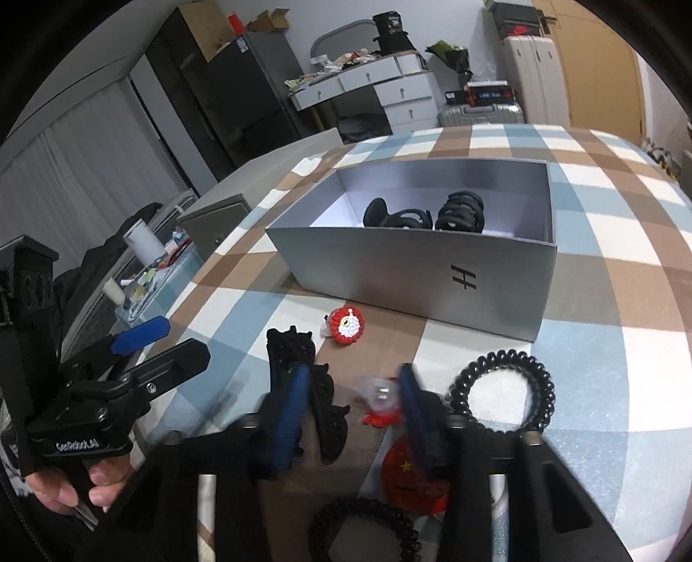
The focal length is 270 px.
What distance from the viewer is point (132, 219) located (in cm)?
166.7

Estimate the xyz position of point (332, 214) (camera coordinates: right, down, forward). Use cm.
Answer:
(-1.9, -7.8, 23.3)

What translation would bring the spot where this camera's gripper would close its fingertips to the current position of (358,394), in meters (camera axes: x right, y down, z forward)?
(0.002, 0.015, 0.011)

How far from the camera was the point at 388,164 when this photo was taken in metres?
0.193

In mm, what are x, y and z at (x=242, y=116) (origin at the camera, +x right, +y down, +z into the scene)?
(-917, -1517, 1673)

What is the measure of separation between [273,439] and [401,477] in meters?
0.064

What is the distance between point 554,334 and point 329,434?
0.427ft

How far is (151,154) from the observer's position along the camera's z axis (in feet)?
7.049

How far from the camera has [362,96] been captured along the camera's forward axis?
64.37 inches

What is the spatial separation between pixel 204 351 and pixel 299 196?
348 millimetres

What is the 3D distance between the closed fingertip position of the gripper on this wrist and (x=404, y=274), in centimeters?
5.7

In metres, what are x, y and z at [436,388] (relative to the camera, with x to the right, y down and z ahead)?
(0.042, 0.045, 0.126)

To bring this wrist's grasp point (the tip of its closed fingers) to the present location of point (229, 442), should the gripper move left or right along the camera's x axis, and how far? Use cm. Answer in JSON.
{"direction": "left", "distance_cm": 3.6}

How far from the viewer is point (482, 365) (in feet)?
0.384

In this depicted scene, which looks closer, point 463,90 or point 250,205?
point 250,205

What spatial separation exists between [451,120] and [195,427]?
4.988 ft

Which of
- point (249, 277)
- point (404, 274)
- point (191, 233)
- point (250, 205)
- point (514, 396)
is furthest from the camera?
point (191, 233)

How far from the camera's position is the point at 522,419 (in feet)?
0.316

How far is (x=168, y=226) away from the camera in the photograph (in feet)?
4.375

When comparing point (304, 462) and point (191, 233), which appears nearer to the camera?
point (304, 462)

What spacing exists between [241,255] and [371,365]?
26.2 cm

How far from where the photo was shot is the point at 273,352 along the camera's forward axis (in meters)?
0.170

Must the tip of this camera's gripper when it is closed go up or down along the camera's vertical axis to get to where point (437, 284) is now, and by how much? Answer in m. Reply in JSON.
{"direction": "up", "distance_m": 0.044}

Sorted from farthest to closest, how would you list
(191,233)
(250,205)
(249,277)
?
(191,233)
(250,205)
(249,277)

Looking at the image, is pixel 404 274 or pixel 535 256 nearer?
pixel 535 256

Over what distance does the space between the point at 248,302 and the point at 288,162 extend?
0.388m

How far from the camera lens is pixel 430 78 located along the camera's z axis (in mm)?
1166
